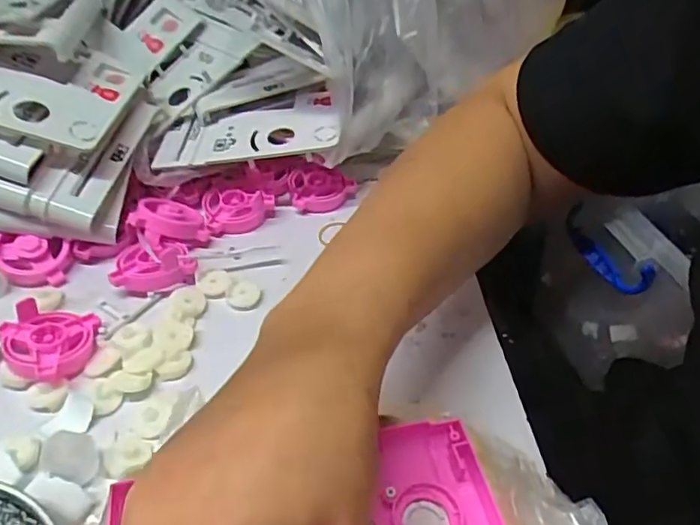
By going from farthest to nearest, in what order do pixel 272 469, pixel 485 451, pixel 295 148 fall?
pixel 295 148 → pixel 485 451 → pixel 272 469

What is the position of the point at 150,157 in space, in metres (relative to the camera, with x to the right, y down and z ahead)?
(-0.156, -0.083, 0.448)

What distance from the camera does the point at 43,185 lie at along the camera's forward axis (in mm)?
382

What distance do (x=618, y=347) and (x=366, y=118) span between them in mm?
485

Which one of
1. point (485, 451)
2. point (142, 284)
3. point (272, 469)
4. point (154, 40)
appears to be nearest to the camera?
point (272, 469)

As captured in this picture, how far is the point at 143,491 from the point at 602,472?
30.8cm

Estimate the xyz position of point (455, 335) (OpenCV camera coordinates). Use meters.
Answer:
(0.068, 0.048, 0.373)

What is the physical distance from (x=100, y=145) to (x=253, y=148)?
10.6cm

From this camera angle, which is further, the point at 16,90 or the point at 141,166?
the point at 141,166

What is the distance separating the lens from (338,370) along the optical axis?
19.3 centimetres

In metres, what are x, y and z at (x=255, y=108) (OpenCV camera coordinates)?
(-0.076, -0.125, 0.462)

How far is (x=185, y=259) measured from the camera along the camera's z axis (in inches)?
15.32

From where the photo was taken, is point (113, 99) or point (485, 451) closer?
point (485, 451)

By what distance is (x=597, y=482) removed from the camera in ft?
1.22

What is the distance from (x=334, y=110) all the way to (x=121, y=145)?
161 millimetres

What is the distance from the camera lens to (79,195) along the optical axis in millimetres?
390

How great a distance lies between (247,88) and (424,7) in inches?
6.16

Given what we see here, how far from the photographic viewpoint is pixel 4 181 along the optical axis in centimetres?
37.2

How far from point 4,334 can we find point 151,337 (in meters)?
0.09

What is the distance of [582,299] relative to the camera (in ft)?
2.67

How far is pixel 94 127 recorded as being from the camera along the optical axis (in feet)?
1.28

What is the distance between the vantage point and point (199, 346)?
1.191 ft

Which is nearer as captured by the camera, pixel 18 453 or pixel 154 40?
pixel 18 453
